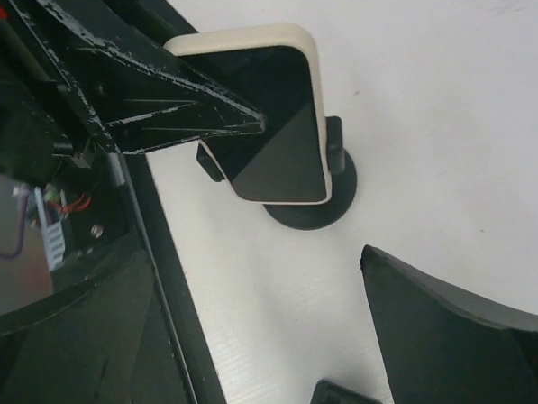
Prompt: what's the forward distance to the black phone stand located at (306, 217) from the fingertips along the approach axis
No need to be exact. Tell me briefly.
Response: About 6 in along the axis.

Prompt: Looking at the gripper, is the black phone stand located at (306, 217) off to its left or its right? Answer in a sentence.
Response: That's right.

